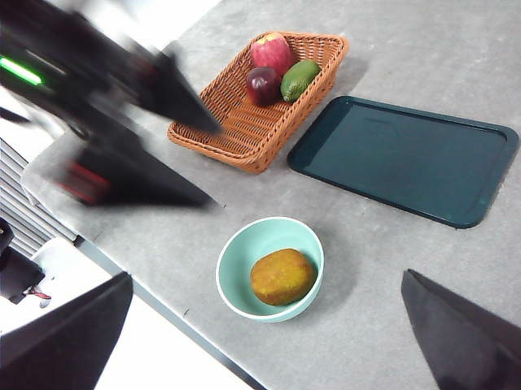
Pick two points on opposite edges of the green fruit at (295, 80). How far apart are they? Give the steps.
Real size ≈ 7.6 cm
Edges: (282, 97), (313, 60)
Apparent size = √((313 − 282)² + (97 − 60)²) = 48 px
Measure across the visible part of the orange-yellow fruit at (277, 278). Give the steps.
Real size ≈ 6.9 cm
Edges: (253, 290), (312, 263)
Apparent size = √((312 − 253)² + (290 − 263)²) = 65 px
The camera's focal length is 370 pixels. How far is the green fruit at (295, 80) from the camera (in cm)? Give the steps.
Depth = focal length × real size ÷ apparent size = 370 × 7.6 ÷ 48 = 58.6 cm
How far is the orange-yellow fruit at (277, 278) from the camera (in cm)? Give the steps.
Depth = focal length × real size ÷ apparent size = 370 × 6.9 ÷ 65 = 39.3 cm
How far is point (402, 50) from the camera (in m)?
0.629
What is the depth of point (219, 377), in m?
0.392
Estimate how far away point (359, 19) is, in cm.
72.7
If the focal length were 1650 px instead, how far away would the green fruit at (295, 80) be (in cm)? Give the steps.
Depth = focal length × real size ÷ apparent size = 1650 × 7.6 ÷ 48 = 261.2 cm
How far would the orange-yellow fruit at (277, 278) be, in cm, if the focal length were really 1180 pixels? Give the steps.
Depth = focal length × real size ÷ apparent size = 1180 × 6.9 ÷ 65 = 125.3 cm
